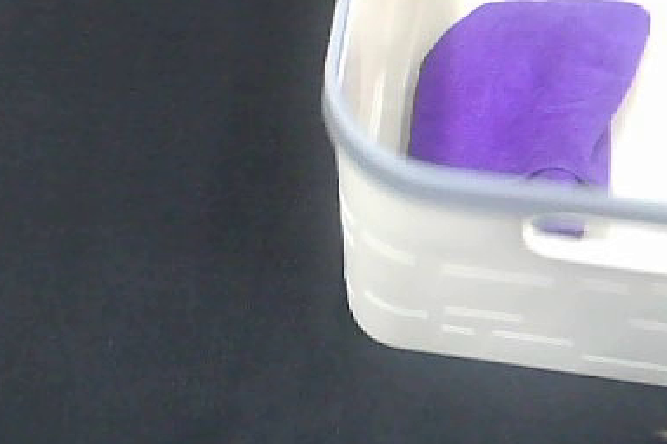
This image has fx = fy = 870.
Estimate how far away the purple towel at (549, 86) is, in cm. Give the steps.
True span ≈ 11.8 cm
Edge pixels: (420, 70), (622, 95)
Span in pixels = √((622 - 420)² + (95 - 70)²) = 204 px
Distance from the camera = focal length × true span / span in pixels = 870 × 11.8 / 204 = 50.3 cm
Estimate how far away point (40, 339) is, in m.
0.481
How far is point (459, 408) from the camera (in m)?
0.466
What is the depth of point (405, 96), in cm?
55.6
